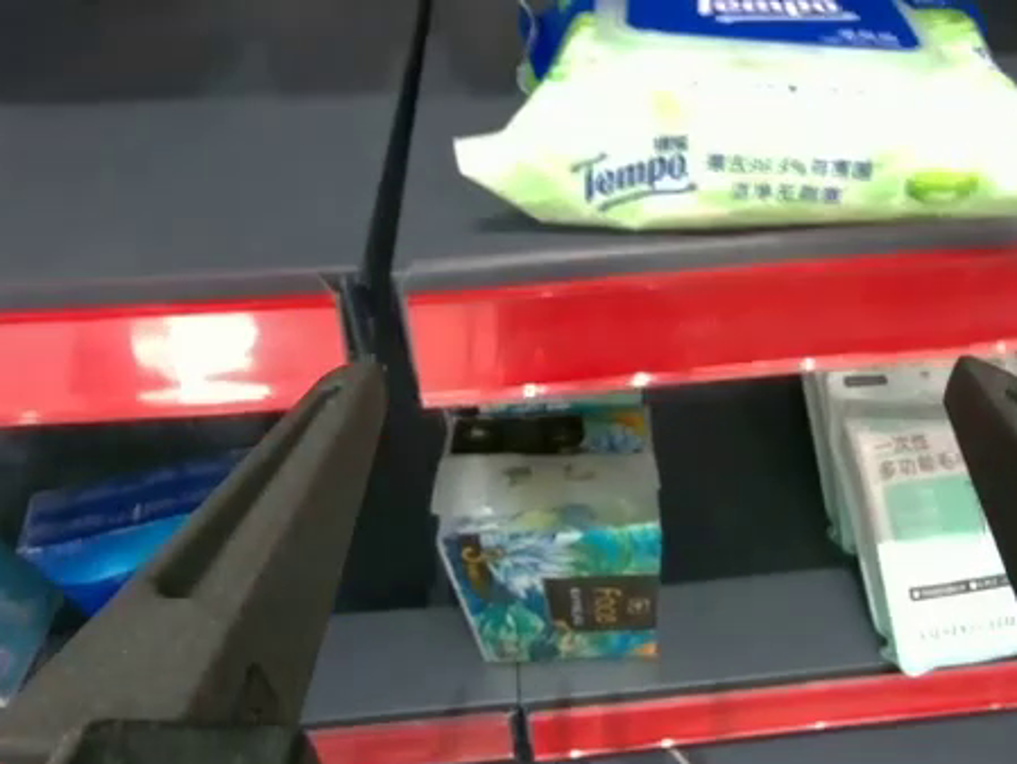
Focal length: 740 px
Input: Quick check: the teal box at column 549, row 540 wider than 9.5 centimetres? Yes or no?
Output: Yes.
